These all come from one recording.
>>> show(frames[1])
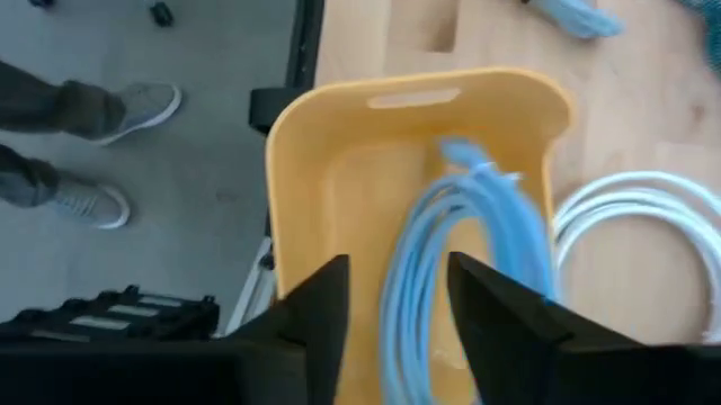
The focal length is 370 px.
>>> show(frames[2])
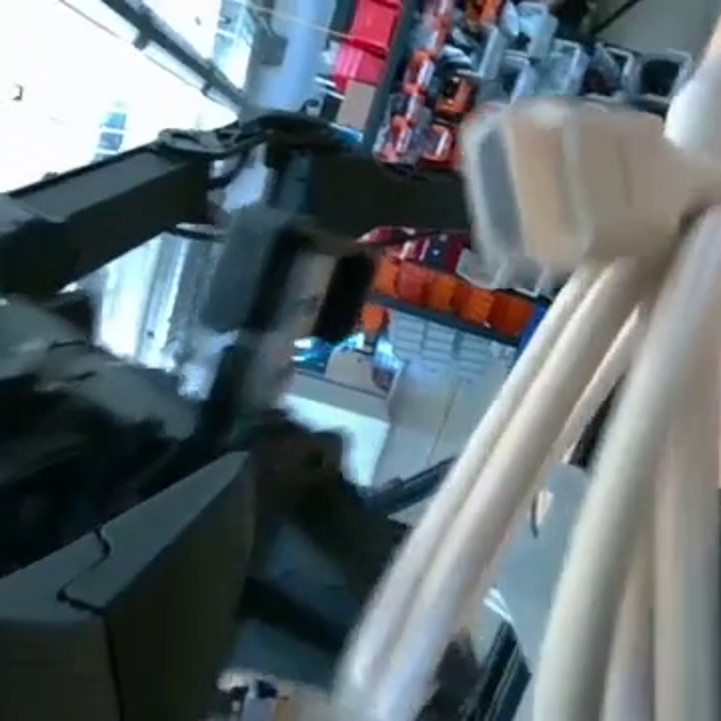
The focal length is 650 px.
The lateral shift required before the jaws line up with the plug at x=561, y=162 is 1.4 cm right.
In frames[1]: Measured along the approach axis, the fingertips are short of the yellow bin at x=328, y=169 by 12.5 cm.
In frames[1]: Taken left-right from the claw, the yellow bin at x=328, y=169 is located 3.2 cm left.
